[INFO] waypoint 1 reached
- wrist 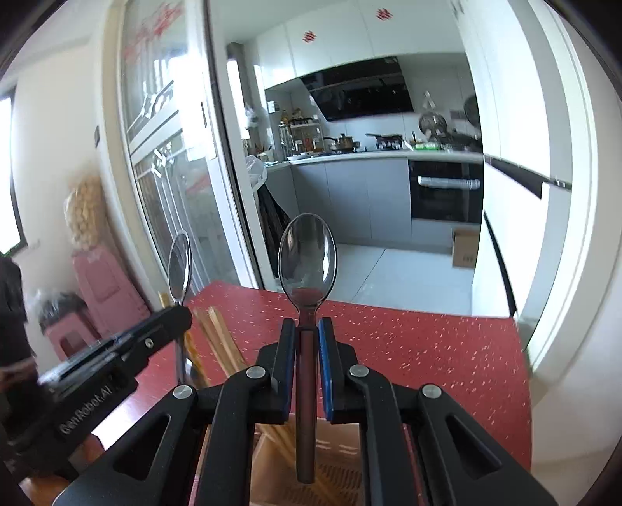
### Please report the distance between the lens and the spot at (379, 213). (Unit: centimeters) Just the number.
175.5

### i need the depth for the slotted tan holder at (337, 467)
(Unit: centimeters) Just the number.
18.3

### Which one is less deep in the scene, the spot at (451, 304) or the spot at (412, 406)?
spot at (412, 406)

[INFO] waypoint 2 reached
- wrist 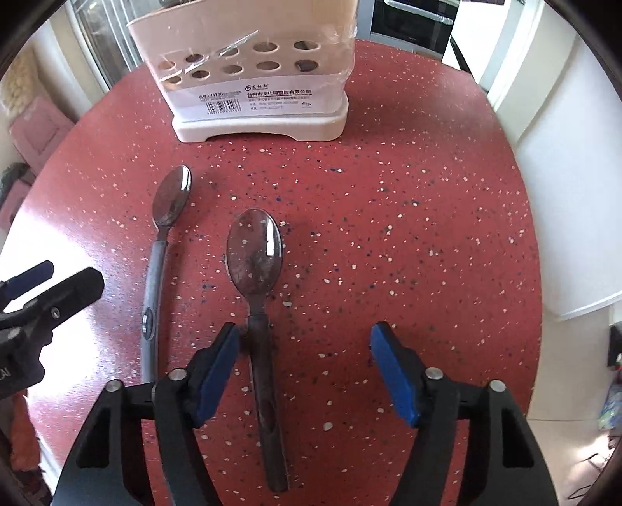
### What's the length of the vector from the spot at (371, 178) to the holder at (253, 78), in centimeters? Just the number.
10.9

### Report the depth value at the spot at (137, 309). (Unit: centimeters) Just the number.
12.7

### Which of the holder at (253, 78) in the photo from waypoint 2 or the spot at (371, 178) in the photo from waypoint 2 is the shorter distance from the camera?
holder at (253, 78) in the photo from waypoint 2

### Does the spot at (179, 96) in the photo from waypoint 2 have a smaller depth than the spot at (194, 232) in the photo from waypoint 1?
Yes.

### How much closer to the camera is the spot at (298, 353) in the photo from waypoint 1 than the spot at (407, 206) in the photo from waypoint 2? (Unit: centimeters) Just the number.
3.7

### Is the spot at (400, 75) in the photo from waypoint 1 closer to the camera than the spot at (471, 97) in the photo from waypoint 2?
No.

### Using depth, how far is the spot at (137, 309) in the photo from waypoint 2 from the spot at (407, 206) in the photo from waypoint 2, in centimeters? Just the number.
19.4

